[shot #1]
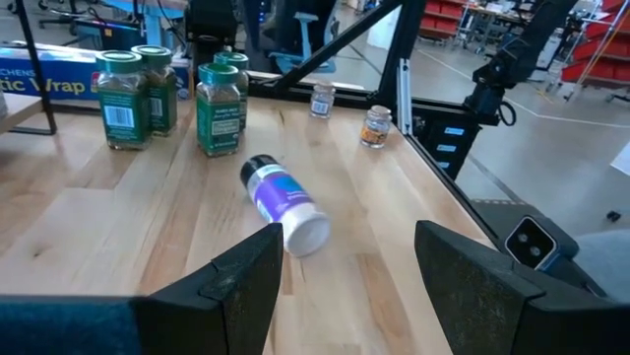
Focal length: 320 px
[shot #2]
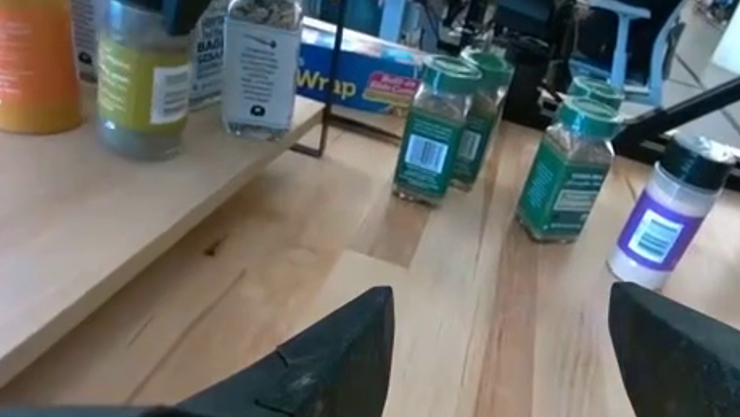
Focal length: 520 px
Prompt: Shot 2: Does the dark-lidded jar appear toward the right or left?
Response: right

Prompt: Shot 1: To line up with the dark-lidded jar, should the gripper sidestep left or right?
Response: left

